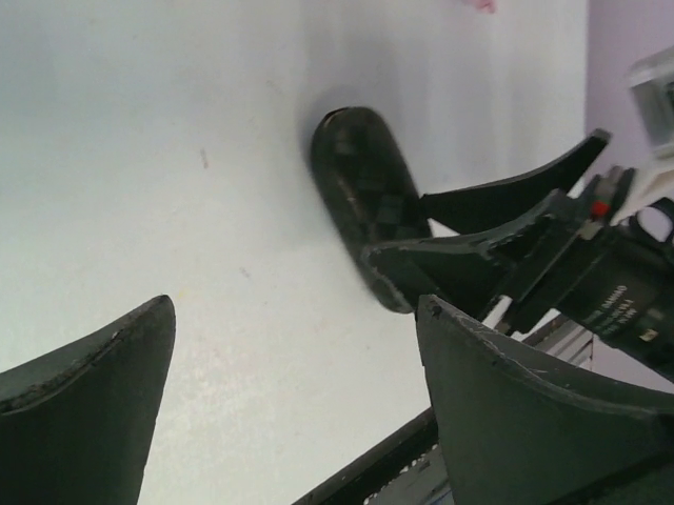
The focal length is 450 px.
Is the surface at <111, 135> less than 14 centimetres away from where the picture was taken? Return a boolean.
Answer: False
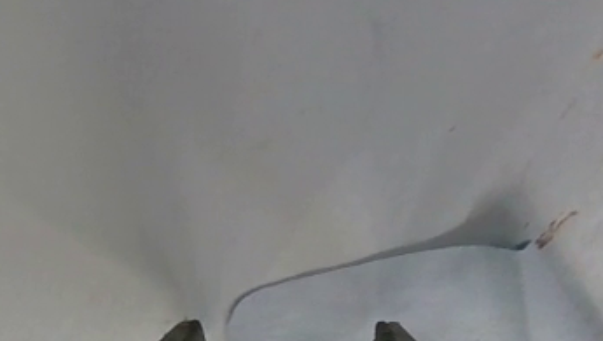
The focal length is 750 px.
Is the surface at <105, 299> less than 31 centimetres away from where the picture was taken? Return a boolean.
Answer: True
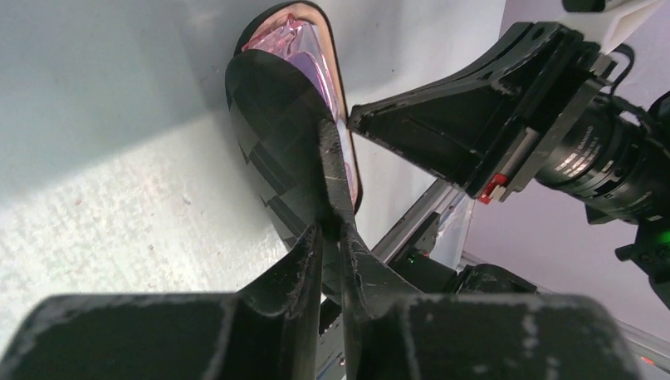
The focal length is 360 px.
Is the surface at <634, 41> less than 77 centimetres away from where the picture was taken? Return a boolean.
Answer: True
